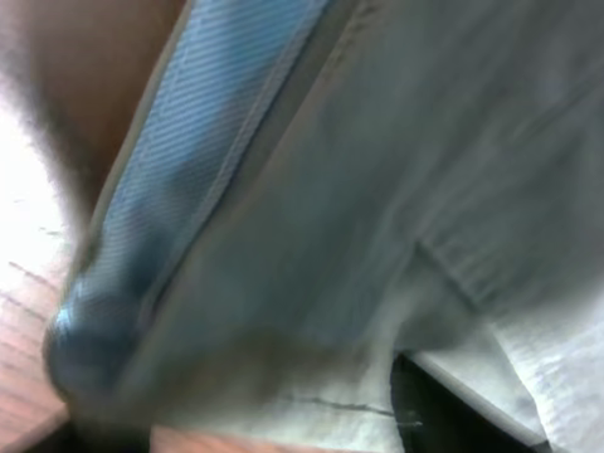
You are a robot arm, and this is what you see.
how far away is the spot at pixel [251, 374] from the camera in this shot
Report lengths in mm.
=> Seen from the camera, the spot at pixel [251, 374] lies at a depth of 104mm.
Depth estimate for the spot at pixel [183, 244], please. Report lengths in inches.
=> From the lens, the spot at pixel [183, 244] is about 3.1in away.
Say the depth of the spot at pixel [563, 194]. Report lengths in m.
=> From the viewpoint of this photo, the spot at pixel [563, 194] is 0.103m away.
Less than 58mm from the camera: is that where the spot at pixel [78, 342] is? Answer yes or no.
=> no
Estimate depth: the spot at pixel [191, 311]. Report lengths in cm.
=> From where the picture was taken, the spot at pixel [191, 311] is about 8.6cm away.
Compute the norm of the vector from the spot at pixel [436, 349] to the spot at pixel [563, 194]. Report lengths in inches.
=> The spot at pixel [563, 194] lies at a distance from the spot at pixel [436, 349] of about 2.0in.
